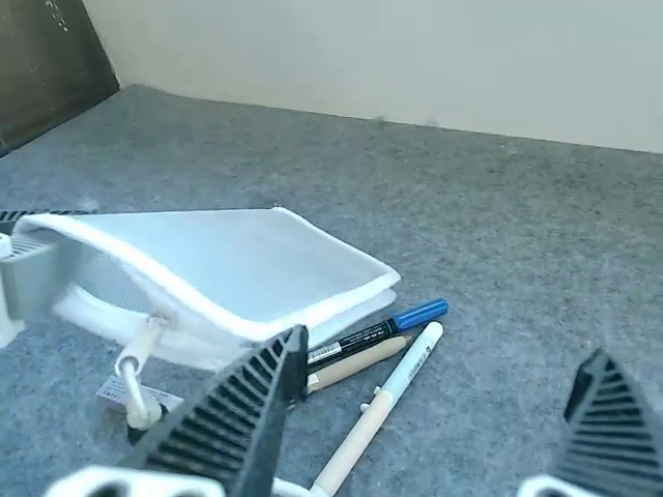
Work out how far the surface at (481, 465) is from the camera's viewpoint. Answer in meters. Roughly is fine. 0.25 meters from the camera.
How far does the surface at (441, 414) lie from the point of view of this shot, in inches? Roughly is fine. The camera is 11 inches from the surface at (441, 414).
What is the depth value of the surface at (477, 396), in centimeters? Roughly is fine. 28 centimeters.
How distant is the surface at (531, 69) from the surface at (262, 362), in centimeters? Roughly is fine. approx 44 centimeters
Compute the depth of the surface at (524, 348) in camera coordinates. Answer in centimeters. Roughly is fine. Maybe 30 centimeters.
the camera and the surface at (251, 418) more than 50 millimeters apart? Yes.
